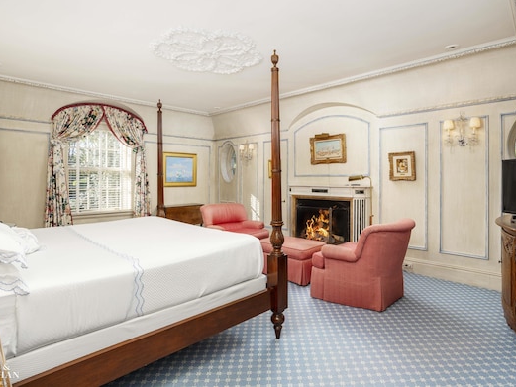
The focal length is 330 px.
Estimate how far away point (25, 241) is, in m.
2.344
